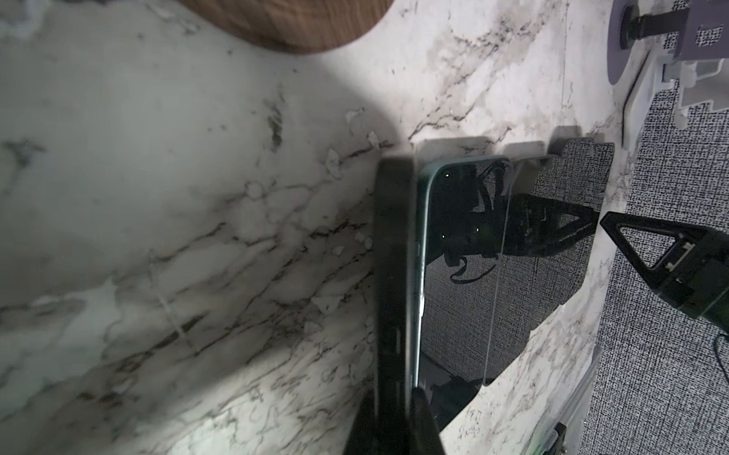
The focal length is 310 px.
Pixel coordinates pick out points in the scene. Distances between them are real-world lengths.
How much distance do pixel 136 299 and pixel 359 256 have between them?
6.7cm

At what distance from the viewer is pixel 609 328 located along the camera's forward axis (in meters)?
0.545

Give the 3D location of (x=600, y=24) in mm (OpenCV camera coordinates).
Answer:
(182, -146, 229)

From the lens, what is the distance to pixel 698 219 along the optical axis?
1.427 ft

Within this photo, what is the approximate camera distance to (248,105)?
0.277 ft

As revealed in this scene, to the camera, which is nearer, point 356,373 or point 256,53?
point 256,53

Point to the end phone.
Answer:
(393,258)

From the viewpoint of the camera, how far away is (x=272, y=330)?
0.337 ft

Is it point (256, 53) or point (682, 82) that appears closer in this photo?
point (256, 53)

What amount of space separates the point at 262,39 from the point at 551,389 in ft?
1.435

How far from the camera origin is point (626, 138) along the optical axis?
13.34 inches

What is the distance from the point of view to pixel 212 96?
7.9 centimetres

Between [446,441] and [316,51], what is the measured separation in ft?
0.723

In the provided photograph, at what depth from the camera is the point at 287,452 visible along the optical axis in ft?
0.383

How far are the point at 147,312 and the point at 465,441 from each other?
22.8 cm

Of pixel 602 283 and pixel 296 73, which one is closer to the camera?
pixel 296 73

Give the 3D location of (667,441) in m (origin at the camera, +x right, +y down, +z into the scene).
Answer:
(0.528, 0.350, 0.504)

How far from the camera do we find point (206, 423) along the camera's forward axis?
0.312 feet
